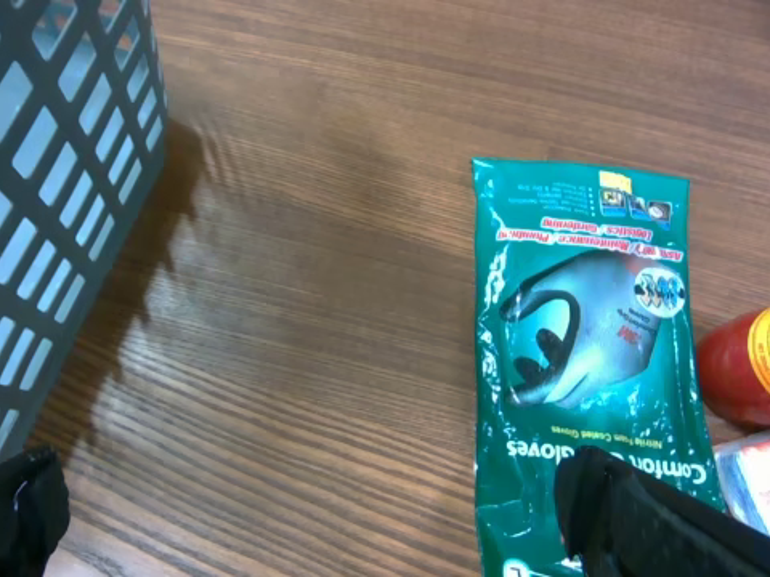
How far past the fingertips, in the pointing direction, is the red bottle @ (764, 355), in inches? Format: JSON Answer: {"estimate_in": 5.9}
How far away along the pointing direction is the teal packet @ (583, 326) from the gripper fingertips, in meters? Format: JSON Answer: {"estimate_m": 0.191}
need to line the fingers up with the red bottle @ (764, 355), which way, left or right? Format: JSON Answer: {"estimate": "right"}
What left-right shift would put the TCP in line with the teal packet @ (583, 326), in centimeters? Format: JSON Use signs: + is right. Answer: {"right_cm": 15.4}
